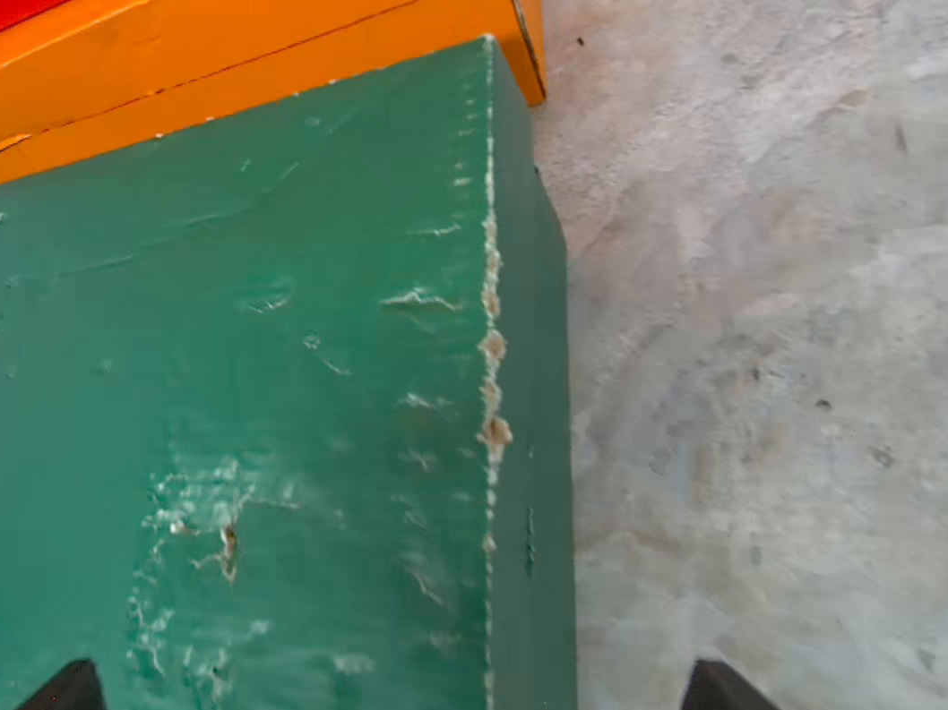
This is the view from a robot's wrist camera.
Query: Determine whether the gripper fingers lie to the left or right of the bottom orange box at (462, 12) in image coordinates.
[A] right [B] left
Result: [B]
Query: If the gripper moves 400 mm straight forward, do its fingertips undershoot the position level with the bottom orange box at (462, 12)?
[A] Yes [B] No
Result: [B]
